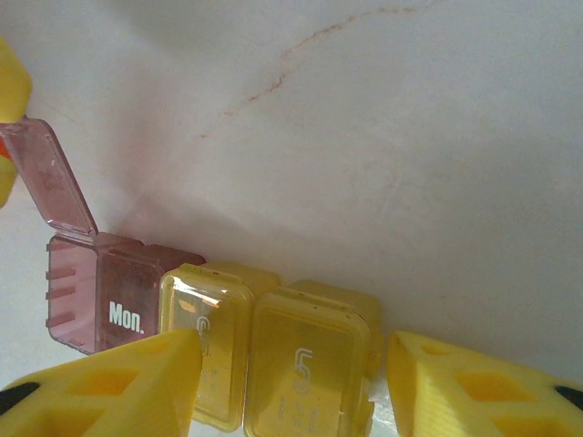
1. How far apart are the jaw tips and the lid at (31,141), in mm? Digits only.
90
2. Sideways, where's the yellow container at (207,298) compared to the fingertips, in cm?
left by 2.2
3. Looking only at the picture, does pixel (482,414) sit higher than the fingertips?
no
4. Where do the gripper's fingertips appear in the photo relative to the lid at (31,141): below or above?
below
